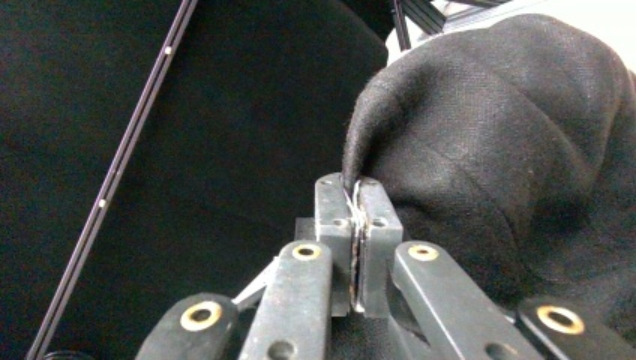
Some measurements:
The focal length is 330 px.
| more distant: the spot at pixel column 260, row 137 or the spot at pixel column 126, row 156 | the spot at pixel column 260, row 137 |
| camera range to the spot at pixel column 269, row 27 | 119cm |
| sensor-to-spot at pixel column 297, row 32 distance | 124cm |
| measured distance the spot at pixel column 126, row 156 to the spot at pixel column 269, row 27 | 66cm |
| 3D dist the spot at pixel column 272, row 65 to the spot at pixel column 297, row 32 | 17cm |
